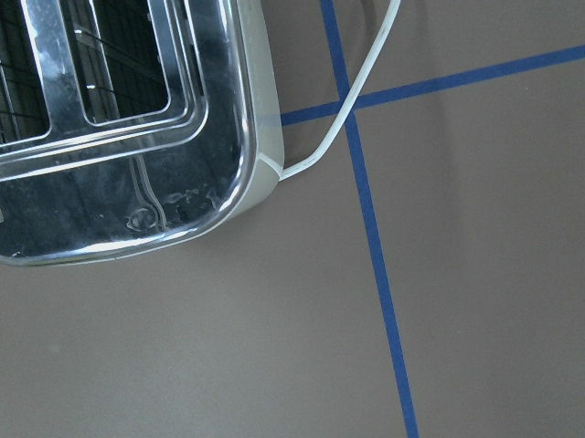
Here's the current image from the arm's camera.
Does the point at 167,66 sit beyond the 7.2 centimeters mark from the camera?
=> Yes.
What's the camera depth reading for the point at 182,285? A rough figure will do.
=> 37 centimeters.
Would you say the point at 306,362 sits under 70 centimeters away from the camera?
=> Yes.
Depth estimate for the point at 48,204, please. A rough figure will do.
=> 18 centimeters.
For the log: distance between the point at 21,317 and the point at 182,285? A rough figure will do.
=> 15 centimeters.
Next: the point at 499,36 or the point at 21,317, which is closer to the camera?
=> The point at 499,36.
Tell me the distance between the camera and the point at 331,56. A rough figure will do.
=> 34 centimeters.
